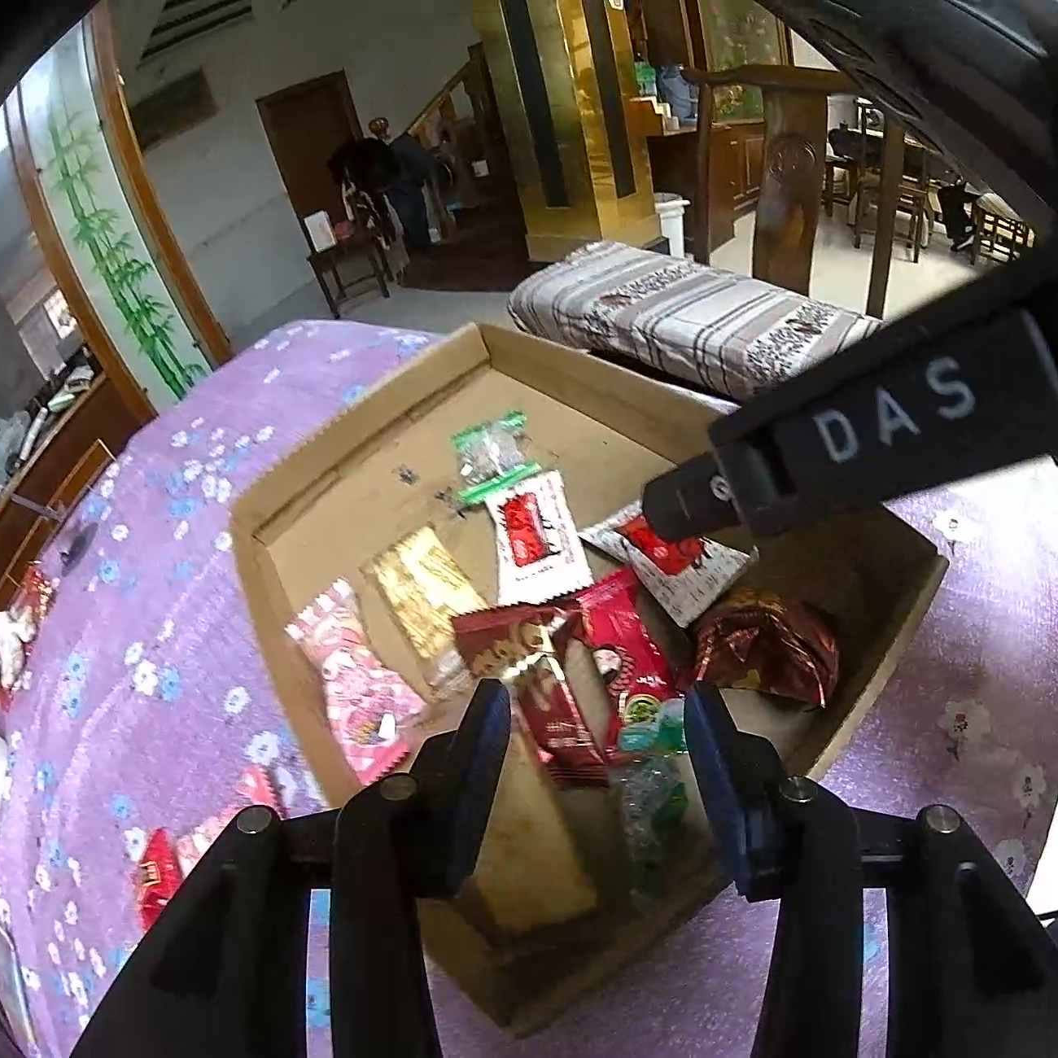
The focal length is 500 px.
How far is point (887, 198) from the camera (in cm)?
53.3
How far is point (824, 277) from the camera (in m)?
2.006
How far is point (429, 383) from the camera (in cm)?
30.0
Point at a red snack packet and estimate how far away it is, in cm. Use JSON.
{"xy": [632, 666], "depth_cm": 16.4}
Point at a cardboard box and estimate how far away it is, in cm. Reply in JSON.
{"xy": [374, 475], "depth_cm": 28.2}
